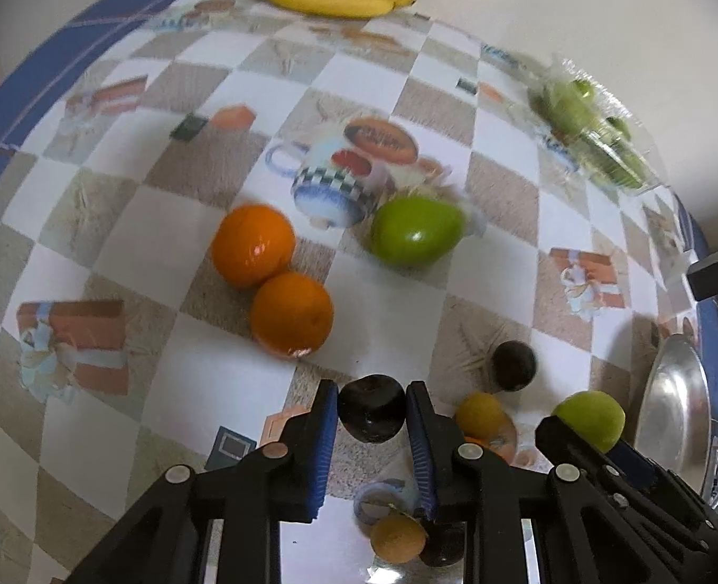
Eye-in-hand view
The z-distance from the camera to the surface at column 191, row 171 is 16.7 centimeters.
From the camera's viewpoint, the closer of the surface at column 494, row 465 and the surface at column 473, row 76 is the surface at column 494, row 465.
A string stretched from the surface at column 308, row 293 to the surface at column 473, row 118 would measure 21.4 centimeters.
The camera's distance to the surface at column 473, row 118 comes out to 23.4 centimeters.
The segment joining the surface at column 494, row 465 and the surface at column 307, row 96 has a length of 24.0 centimeters.
